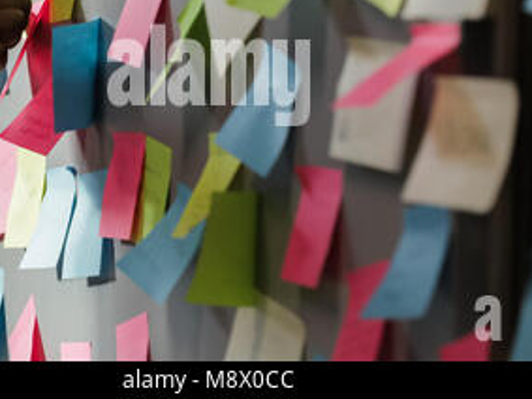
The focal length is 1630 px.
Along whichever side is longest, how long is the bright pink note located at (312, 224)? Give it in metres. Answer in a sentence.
The actual length of the bright pink note located at (312, 224) is close to 0.065 metres.
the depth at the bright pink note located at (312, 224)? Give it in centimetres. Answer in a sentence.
Seen from the camera, the bright pink note located at (312, 224) lies at a depth of 89.9 centimetres.
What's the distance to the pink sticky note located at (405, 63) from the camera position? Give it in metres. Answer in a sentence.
The z-distance from the camera to the pink sticky note located at (405, 63) is 0.853 metres.
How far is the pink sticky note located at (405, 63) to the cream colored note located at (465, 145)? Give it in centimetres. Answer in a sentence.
The straight-line distance between the pink sticky note located at (405, 63) and the cream colored note located at (465, 145) is 5.8 centimetres.
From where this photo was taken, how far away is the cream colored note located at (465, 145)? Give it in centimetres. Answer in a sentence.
From where the picture was taken, the cream colored note located at (465, 145) is about 82.3 centimetres away.
